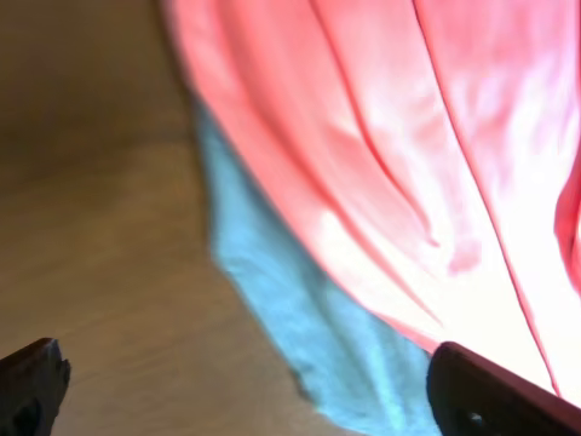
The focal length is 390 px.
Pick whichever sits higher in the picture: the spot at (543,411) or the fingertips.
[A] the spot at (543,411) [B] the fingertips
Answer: [B] the fingertips
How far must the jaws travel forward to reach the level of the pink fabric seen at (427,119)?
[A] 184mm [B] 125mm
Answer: [B] 125mm
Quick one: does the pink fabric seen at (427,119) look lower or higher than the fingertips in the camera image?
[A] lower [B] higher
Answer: [B] higher
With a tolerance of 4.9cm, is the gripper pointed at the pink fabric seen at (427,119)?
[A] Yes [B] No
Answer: [B] No
